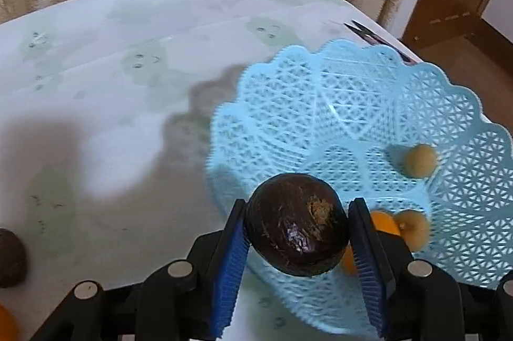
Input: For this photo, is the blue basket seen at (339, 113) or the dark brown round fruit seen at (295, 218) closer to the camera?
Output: The dark brown round fruit
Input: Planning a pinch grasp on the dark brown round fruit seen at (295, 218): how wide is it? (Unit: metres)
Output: About 0.034 metres
